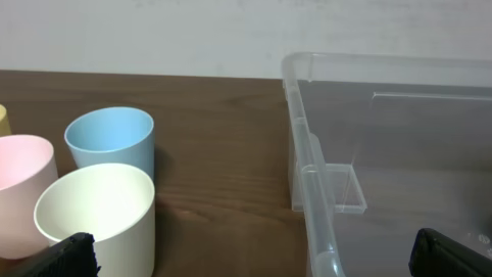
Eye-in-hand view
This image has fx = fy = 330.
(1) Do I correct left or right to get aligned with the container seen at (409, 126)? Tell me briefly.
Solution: Pretty sure it's right.
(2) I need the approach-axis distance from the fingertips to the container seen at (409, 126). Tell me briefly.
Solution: 25 cm ahead.
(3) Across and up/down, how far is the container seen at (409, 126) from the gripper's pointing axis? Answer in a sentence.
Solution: It's 18 cm right and 8 cm down in the gripper's frame.
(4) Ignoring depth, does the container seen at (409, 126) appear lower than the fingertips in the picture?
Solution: No.
